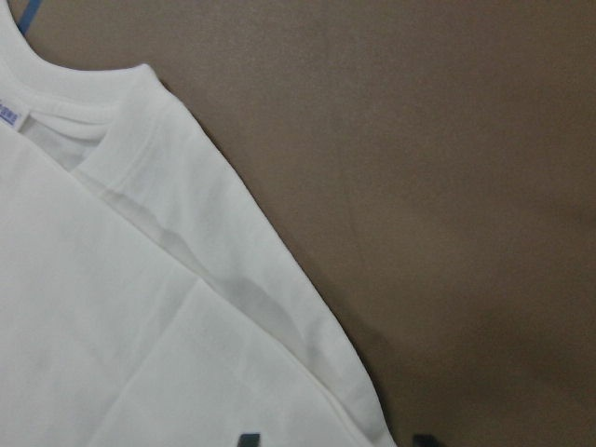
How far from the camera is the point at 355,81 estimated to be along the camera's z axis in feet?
0.56

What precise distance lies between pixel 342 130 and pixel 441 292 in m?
0.07

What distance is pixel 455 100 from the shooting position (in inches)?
6.20

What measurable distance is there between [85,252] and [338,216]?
0.13 m

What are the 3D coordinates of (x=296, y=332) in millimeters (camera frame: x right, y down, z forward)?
(-1, 43, 167)

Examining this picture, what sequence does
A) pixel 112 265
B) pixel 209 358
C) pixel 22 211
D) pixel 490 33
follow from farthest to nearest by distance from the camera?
1. pixel 22 211
2. pixel 112 265
3. pixel 209 358
4. pixel 490 33

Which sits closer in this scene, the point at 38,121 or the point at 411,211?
the point at 411,211

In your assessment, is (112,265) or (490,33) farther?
(112,265)

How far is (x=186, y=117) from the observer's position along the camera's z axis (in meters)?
0.20

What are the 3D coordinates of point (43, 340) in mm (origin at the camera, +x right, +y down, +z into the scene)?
(-127, 59, 213)

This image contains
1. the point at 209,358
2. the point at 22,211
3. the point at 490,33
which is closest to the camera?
the point at 490,33

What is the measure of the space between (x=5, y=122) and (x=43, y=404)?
153mm

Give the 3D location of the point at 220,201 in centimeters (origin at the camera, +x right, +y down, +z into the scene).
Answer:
(-3.4, -0.9, 18.6)

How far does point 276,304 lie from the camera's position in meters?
0.17

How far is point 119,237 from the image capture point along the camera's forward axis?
203 millimetres

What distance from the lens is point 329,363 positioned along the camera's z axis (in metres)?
0.16

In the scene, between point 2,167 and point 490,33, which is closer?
point 490,33

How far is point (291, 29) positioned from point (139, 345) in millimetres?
155

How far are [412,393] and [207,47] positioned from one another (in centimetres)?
17.1

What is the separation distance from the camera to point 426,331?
152mm

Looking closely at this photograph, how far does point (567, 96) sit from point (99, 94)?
0.20 meters

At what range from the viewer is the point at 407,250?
158 millimetres

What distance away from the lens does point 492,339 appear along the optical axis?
14.5 centimetres
